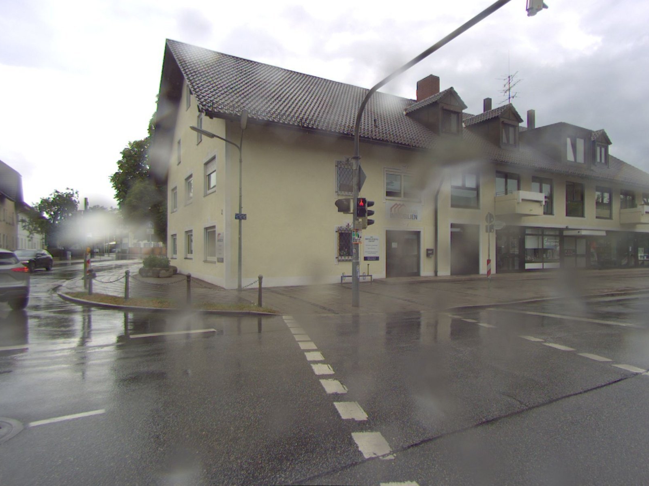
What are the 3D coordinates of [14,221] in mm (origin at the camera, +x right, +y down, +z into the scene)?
(-46907, -3147, 59524)

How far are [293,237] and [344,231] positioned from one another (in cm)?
237

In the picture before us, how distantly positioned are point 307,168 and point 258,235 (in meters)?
3.43

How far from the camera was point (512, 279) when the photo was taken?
19.0 meters

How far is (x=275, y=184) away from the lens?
1574 centimetres

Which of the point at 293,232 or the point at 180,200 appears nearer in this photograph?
the point at 293,232

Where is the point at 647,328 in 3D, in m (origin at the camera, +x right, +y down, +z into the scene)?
(6.35, 1.62, 7.99)

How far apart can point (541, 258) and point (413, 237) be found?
394 inches

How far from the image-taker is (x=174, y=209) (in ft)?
76.1

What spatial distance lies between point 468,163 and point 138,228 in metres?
23.8

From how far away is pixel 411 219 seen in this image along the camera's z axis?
762 inches

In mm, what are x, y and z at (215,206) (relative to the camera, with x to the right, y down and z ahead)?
(-4251, -1352, 15472)

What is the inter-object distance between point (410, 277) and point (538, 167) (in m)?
11.1

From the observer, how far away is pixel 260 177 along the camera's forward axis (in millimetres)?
15427

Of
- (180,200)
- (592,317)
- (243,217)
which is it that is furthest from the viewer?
(180,200)

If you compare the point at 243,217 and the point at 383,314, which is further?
the point at 383,314

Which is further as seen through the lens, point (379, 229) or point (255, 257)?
point (379, 229)

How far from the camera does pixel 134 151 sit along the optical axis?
3089 centimetres

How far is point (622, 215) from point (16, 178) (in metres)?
72.3

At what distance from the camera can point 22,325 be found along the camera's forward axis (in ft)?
31.9

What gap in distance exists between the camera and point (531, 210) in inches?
866

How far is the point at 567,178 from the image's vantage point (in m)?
26.6

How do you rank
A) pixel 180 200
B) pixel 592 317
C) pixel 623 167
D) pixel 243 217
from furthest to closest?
pixel 623 167 > pixel 180 200 > pixel 243 217 > pixel 592 317
